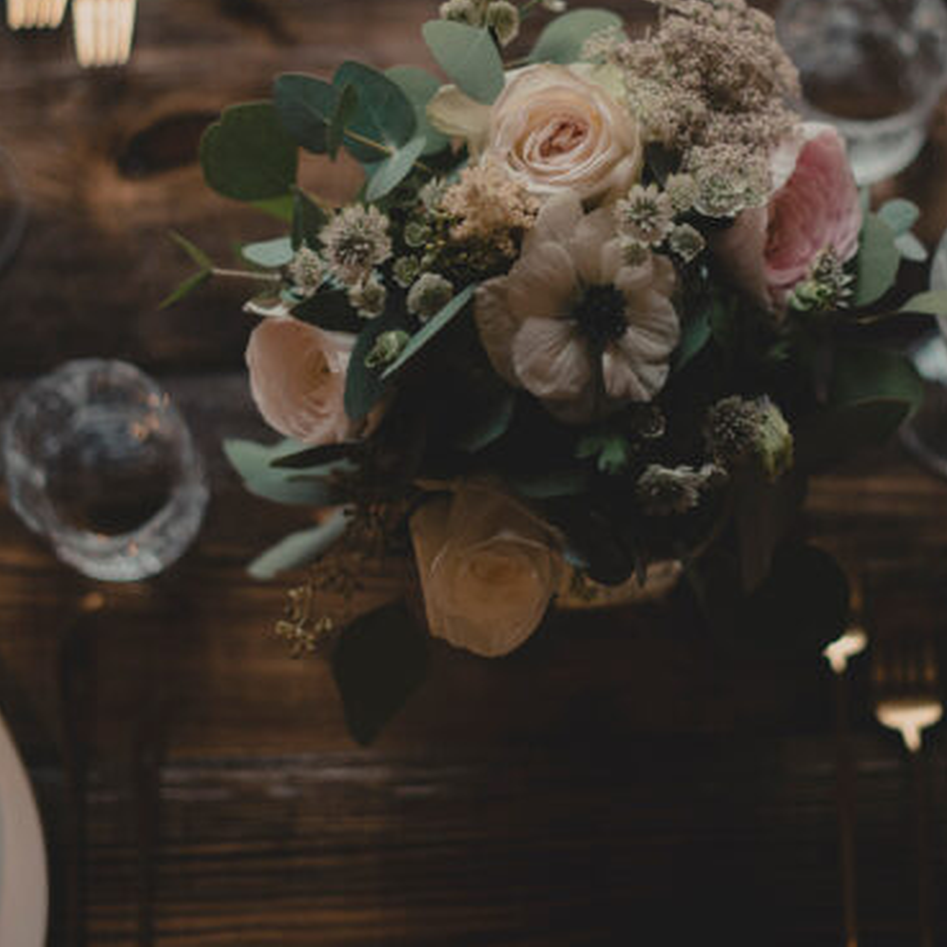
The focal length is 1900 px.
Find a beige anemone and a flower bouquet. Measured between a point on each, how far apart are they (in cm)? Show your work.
Beige anemone: at (581, 316), depth ~ 63.2 cm
Flower bouquet: at (547, 309), depth ~ 63.2 cm
Offset in the image plane ~ 1.1 cm
Depth offset = 63.2 - 63.2 = 0.0 cm
Total distance = sqrt(offset in the image plane**2 + depth offset**2) = sqrt(1.1**2 + 0.0**2) = 1.1 cm
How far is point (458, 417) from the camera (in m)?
0.666
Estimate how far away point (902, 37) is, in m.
0.931
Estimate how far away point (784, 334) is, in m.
0.683
